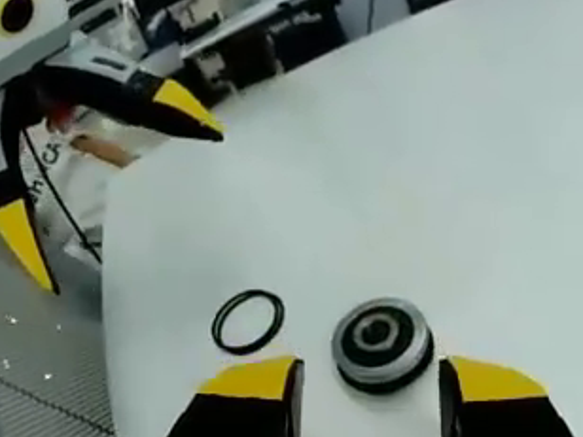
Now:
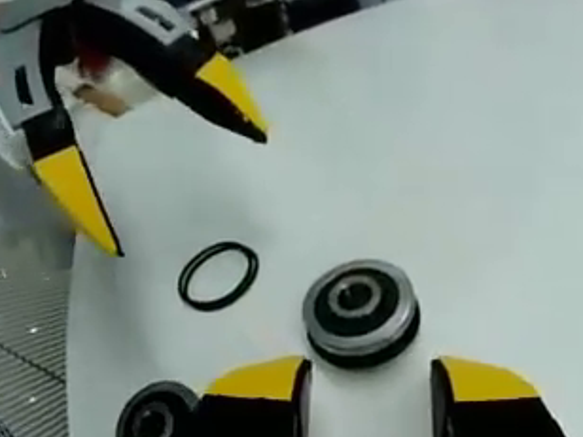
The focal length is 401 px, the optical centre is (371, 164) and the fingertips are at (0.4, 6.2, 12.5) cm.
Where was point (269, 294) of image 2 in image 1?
[296, 335]
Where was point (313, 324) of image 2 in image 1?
[341, 358]
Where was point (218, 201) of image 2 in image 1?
[236, 249]
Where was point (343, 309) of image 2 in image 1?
[367, 344]
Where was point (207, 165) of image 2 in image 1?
[219, 212]
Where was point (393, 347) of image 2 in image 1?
[411, 373]
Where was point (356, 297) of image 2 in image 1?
[377, 333]
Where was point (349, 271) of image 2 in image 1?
[369, 310]
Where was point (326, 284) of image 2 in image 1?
[350, 323]
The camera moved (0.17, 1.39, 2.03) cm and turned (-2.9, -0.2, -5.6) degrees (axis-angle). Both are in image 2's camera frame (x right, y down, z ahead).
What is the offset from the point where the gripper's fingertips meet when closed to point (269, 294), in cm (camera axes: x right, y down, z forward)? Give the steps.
Match in image 1: (296, 335)
Lens distortion: too large to triangulate
Depth ~ 17.5 cm
Right of the camera ~ -4.7 cm
Down from the camera ~ 6.0 cm
Offset = (right, down, depth) - fingertips = (-4.7, 6.0, 17.5) - (0.4, 6.2, 12.5) = (-5.1, -0.2, 5.0) cm
Between the fingers? no
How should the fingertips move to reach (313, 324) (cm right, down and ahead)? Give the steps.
Match in image 1: (341, 358)
Lens distortion: too large to triangulate
Depth ~ 13.5 cm
Right of the camera ~ -2.1 cm
Down from the camera ~ 5.8 cm
Offset = (right, down, depth) - fingertips = (-2.1, 5.8, 13.5) - (0.4, 6.2, 12.5) = (-2.5, -0.4, 1.0) cm
Between the fingers? maybe
